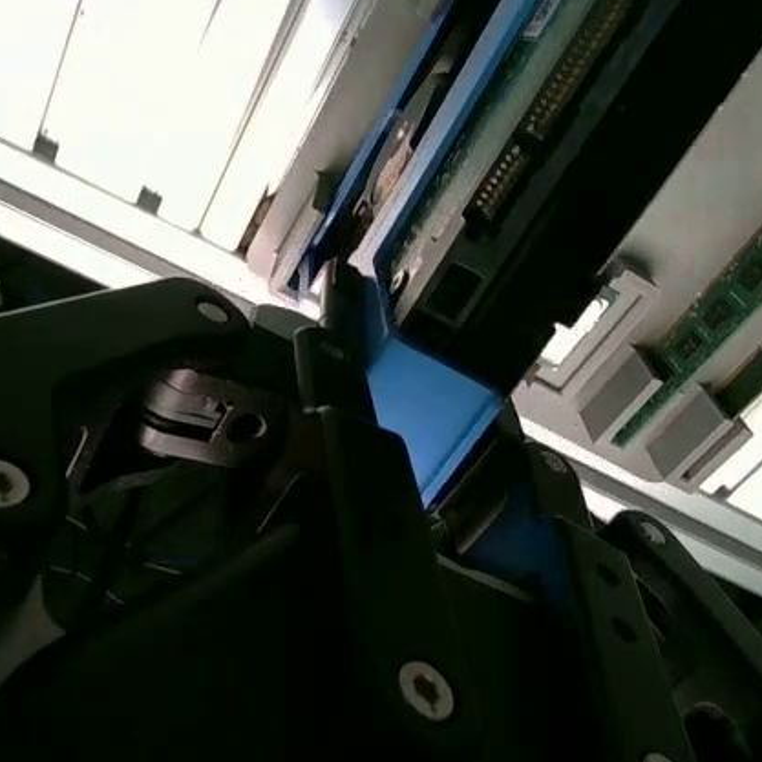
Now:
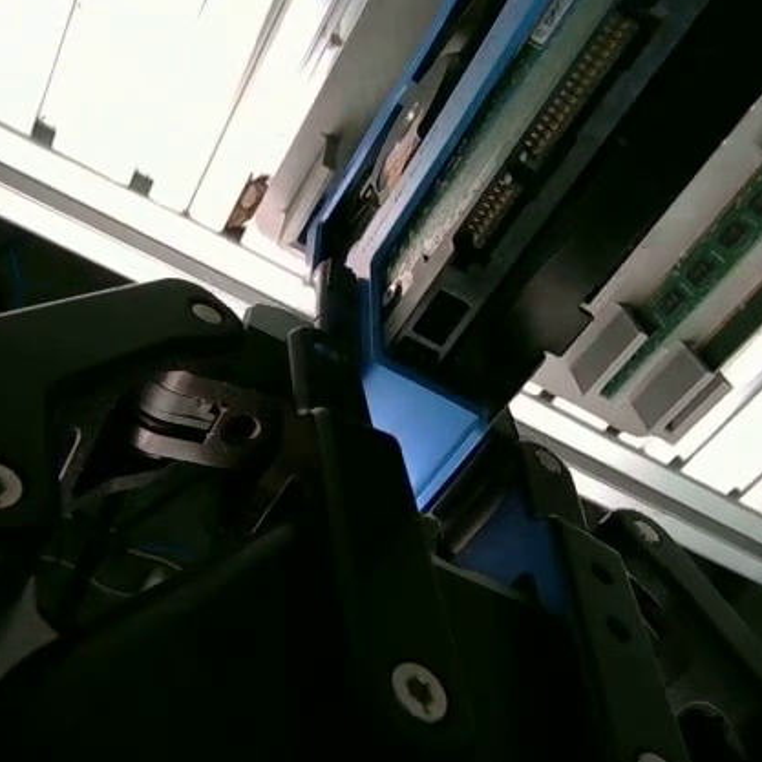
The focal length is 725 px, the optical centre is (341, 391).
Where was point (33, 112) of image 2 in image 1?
[35, 126]
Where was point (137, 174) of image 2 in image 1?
[145, 191]
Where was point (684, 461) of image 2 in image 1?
[728, 491]
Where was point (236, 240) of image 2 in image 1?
[246, 261]
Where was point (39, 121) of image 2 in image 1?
[41, 135]
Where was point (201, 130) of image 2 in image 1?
[213, 144]
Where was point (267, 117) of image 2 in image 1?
[283, 130]
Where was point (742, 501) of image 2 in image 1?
out of view
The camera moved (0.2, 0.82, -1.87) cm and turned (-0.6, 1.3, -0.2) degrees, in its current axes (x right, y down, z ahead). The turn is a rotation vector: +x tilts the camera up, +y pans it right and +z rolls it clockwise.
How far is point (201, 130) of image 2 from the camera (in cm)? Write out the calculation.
In image 1: (213, 144)
Lens distortion: small
Without the rotation = (213, 144) rotated by (0.6, -1.3, 0.2) degrees = (196, 134)
Shift in x = 196 − 201 = -5 px, too small to triangulate
Depth by eye ≈ 27.6 cm
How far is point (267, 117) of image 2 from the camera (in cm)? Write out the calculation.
In image 1: (283, 130)
Lens distortion: small
Without the rotation = (283, 130) rotated by (0.6, -1.3, 0.2) degrees = (267, 121)
Shift in y = 121 − 117 = 4 px, too small to triangulate
Depth by eye ≈ 27.3 cm
